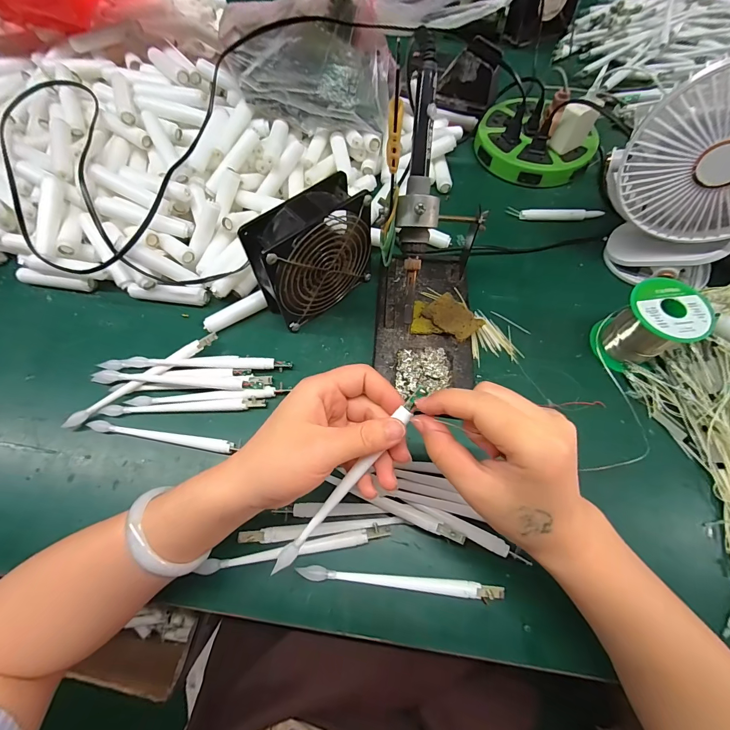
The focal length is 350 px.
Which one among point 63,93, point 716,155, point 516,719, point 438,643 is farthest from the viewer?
point 63,93

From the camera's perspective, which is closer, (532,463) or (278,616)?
(532,463)

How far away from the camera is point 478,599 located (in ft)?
0.891

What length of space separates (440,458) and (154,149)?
0.485 meters

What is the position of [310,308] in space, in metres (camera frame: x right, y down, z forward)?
(-0.059, -0.061, 0.378)

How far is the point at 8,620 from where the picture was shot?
218mm

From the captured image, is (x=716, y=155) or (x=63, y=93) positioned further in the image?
(x=63, y=93)

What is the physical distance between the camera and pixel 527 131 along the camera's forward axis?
20.08 inches

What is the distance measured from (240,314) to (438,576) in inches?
12.49

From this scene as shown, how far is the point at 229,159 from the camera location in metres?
0.420

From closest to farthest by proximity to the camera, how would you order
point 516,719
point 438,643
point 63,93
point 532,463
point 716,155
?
point 532,463 < point 438,643 < point 716,155 < point 516,719 < point 63,93

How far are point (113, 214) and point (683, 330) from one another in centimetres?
58.7

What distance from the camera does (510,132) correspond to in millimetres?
494

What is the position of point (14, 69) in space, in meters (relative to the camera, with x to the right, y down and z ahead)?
(-0.516, -0.434, 0.514)

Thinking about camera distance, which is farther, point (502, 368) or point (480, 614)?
point (502, 368)

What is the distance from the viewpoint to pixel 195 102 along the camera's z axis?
0.465m

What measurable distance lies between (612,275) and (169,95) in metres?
0.605

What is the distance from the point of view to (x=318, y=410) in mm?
223

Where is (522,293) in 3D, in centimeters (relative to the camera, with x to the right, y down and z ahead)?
(18.5, -8.4, 41.1)

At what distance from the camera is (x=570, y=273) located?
16.74 inches

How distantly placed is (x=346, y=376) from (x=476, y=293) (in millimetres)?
245

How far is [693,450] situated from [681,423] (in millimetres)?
26

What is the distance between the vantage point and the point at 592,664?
264 millimetres
